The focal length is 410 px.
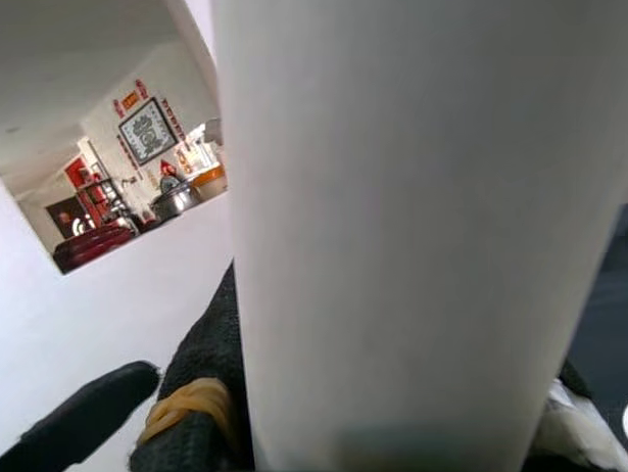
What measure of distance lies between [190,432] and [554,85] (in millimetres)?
68

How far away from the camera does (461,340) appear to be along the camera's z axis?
55mm

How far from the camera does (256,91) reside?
51 mm

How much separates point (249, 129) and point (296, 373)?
0.115ft

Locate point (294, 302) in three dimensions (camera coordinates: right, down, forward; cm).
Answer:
(-0.3, 0.9, 5.7)

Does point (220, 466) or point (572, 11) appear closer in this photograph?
point (572, 11)

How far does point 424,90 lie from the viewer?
44 mm

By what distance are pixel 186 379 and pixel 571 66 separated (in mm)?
69

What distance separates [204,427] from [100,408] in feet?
0.506

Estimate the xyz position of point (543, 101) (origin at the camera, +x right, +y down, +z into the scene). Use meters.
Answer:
(0.025, -0.015, 0.045)

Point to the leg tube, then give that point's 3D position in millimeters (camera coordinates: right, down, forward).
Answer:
(417, 226), at (12, -1, 49)

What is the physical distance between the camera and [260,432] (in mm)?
69

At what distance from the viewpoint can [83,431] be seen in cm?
18.4

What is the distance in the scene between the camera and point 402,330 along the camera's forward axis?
0.054m

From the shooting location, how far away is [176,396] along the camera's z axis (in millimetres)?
67

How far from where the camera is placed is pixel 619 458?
65 millimetres

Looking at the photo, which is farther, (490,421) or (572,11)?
(490,421)
